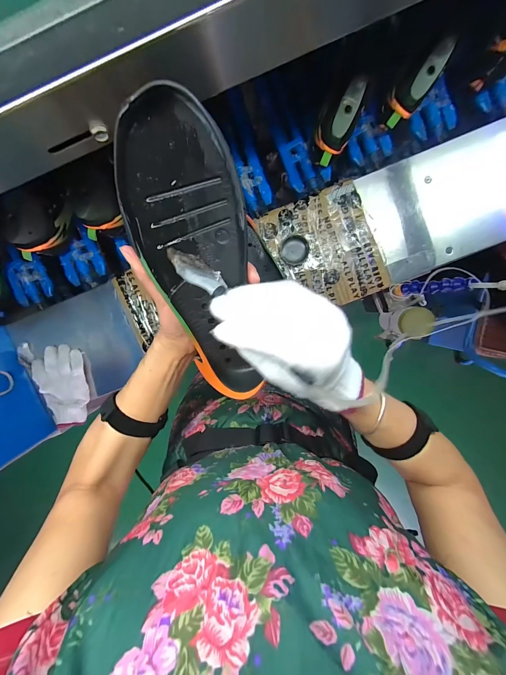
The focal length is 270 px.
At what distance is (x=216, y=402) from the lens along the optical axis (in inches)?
16.71

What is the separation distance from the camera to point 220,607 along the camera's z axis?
153 millimetres

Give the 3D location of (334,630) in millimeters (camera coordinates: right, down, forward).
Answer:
(43, 156, 143)

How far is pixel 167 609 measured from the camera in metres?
0.15

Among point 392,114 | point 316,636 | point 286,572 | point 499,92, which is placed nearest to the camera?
point 316,636

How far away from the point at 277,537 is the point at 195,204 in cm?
25.6

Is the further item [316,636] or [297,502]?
[297,502]

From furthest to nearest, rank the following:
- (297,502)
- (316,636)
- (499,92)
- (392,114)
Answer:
1. (499,92)
2. (392,114)
3. (297,502)
4. (316,636)

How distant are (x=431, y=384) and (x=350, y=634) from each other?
1.62 m

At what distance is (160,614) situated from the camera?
150mm

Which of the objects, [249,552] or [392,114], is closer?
[249,552]

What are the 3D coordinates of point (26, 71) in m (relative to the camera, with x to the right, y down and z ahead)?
(-0.173, -0.203, 0.206)

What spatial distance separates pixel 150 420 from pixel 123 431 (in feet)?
0.11

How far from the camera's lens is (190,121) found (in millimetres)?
184

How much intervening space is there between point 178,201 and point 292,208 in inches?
16.25

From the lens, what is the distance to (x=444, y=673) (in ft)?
0.45

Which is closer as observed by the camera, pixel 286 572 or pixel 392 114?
pixel 286 572

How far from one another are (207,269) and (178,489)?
7.95 inches

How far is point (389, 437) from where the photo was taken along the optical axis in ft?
0.98

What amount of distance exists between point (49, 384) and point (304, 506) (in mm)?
635

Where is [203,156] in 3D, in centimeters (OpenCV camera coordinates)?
(-3.7, -13.4, 20.0)

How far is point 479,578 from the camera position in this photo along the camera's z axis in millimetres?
224

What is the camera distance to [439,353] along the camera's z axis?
1.35 metres
